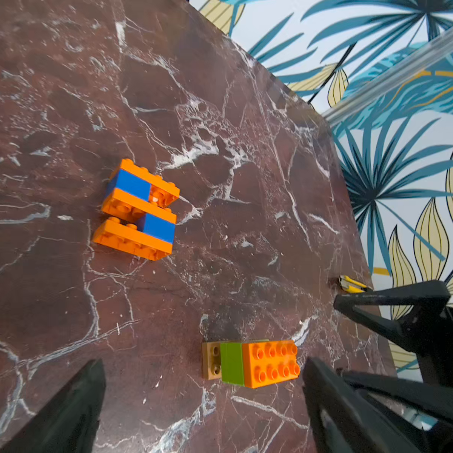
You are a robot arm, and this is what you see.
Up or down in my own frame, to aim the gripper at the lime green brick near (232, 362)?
down
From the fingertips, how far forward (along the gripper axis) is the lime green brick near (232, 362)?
3.6 inches
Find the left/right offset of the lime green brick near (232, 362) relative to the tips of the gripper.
1.1 inches right
